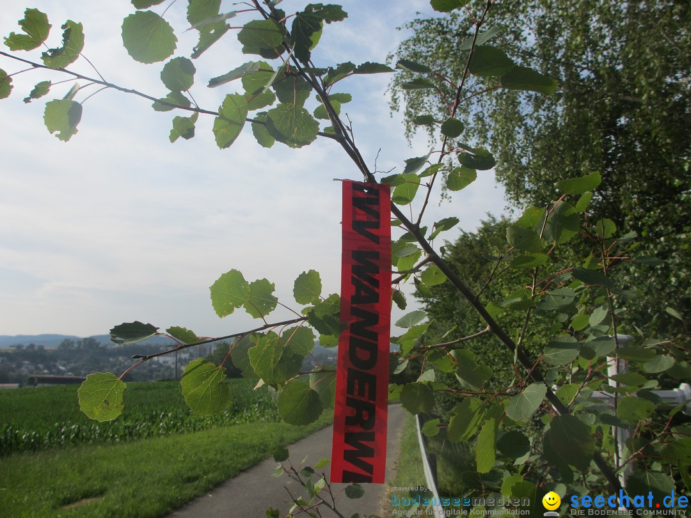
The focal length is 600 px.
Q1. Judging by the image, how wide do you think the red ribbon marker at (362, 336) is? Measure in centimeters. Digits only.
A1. 4.8

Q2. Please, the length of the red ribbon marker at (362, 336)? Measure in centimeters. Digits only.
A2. 29.7

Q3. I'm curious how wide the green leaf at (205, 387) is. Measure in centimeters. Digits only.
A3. 4.6

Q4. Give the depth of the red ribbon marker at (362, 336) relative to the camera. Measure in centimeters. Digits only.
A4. 59.6

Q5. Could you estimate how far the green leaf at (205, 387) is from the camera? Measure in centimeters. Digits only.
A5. 61.2

